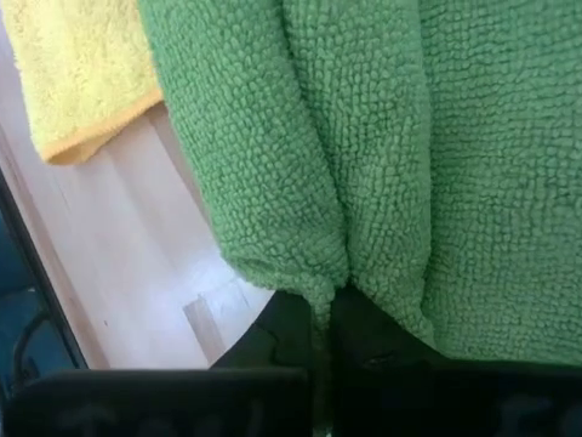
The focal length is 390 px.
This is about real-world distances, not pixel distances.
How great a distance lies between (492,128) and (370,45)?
35mm

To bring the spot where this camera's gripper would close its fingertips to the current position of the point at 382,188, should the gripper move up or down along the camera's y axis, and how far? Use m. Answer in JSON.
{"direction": "up", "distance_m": 0.026}

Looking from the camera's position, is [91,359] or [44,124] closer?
[44,124]

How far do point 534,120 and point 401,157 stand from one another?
30mm

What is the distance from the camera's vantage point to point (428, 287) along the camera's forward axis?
4.17 inches

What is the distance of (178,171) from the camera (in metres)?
0.15

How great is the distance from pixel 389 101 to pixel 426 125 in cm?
1.1

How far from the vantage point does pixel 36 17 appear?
16.7 centimetres

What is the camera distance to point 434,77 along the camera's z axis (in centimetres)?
9.7

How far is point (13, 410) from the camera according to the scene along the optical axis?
0.03 metres

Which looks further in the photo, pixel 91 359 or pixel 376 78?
pixel 91 359

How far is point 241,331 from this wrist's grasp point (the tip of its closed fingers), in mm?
50

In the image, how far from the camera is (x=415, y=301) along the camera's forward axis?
4.03 inches

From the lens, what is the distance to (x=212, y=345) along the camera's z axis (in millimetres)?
157

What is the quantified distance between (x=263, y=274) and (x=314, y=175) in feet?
0.09

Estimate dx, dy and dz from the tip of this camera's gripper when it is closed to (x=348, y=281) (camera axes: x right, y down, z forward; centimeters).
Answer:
(1.1, -0.4, -1.2)

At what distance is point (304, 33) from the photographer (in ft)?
0.27

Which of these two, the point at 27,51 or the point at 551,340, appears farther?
the point at 27,51

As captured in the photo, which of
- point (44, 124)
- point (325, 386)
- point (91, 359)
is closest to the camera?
point (325, 386)

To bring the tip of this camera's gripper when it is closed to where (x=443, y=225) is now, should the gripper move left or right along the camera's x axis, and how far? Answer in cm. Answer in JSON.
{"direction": "right", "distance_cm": 3.5}

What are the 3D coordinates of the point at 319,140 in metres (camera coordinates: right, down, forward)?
(0.006, -0.018, 0.090)

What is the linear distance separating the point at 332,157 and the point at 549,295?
0.199 ft

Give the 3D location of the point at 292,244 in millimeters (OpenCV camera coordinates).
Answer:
(0, 6, 90)

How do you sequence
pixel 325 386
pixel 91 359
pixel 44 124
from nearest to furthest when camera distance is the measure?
pixel 325 386 < pixel 44 124 < pixel 91 359

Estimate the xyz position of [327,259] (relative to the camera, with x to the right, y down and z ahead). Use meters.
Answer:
(0.008, 0.009, 0.092)

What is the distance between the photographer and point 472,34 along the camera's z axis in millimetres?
93

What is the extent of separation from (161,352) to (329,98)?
0.14m
